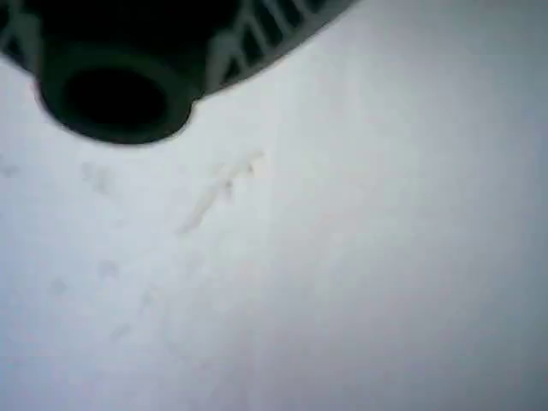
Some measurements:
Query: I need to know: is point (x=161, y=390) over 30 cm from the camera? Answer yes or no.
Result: no
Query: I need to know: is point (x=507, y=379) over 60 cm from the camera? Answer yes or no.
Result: no
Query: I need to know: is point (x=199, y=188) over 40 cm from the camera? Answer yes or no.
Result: no
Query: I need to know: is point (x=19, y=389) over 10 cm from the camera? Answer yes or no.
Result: yes
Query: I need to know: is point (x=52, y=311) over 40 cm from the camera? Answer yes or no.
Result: no
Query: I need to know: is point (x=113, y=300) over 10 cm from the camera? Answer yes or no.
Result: yes
